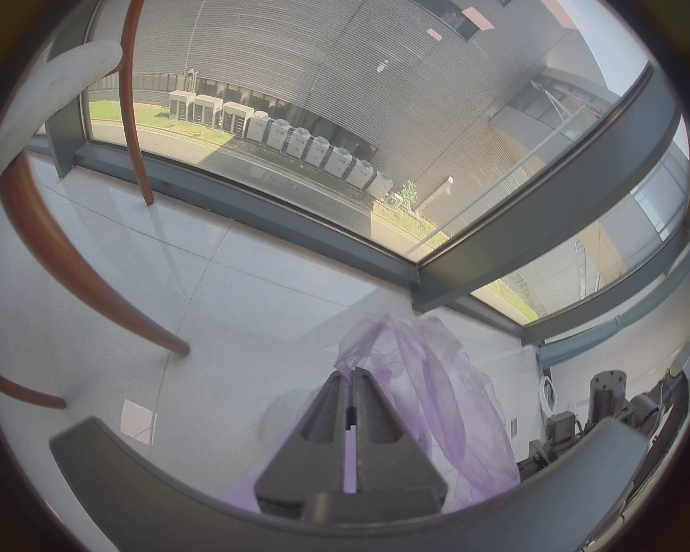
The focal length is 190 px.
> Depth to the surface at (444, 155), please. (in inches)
I'd say 14.7 inches.
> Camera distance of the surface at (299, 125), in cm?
Roughly 35.7 centimeters from the viewpoint.
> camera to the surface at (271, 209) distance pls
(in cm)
It's about 47.2 centimeters away.
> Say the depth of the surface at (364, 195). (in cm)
49.7 centimeters.
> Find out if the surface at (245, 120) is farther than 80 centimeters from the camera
no
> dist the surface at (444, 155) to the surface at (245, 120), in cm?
Approximately 51.1 centimeters.
